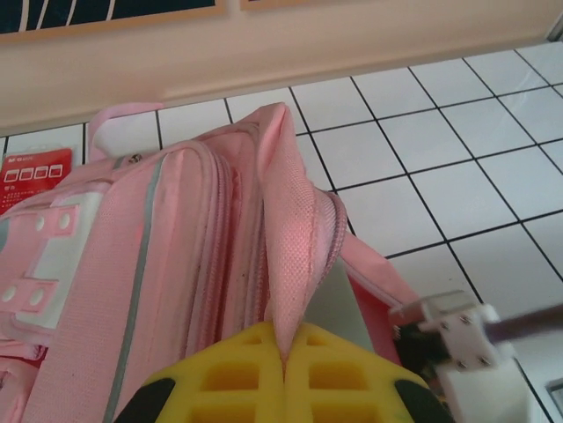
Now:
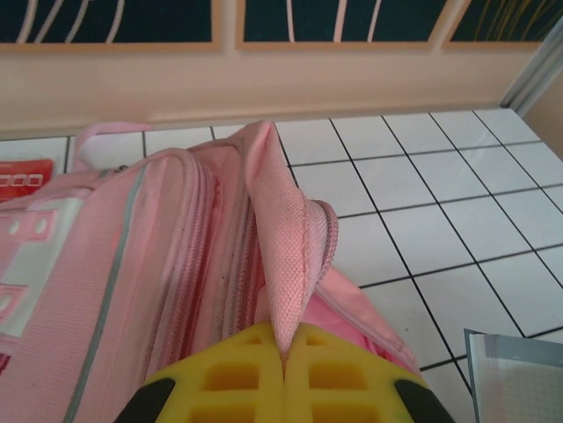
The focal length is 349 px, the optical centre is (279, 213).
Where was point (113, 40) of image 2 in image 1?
[112, 17]
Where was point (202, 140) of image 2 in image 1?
[217, 113]
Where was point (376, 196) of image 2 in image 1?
[405, 158]
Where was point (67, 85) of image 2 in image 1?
[75, 70]
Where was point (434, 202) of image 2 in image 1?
[470, 158]
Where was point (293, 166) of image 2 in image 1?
[313, 133]
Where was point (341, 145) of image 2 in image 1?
[364, 105]
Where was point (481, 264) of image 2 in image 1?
[526, 223]
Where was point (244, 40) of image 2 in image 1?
[250, 0]
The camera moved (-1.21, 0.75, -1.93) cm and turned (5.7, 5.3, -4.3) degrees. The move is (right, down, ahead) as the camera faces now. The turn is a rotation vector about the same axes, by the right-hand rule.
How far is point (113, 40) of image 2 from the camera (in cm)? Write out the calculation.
Match in image 1: (112, 17)
Lens distortion: small
Without the rotation = (112, 17) rotated by (-5.7, -5.3, 4.3) degrees = (95, 40)
Shift in x = 95 - 113 = -18 px
Pixels from centre = 95 - 279 = -184 px
Depth = (focal length · move right - pixels from centre · move ahead) / shift = (349 · (-1.21) - (-184) · (-1.93)) / (-18) = (-422.29 - 355.12) / (-18) = -777.41 / (-18) = 43.2 cm
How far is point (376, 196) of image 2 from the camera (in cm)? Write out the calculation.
Match in image 1: (405, 158)
Lens distortion: small
Without the rotation = (405, 158) rotated by (-5.7, -5.3, 4.3) degrees = (371, 202)
Shift in y = 202 - 196 = 6 px, too small to triangulate
Depth by eye ≈ 49.9 cm
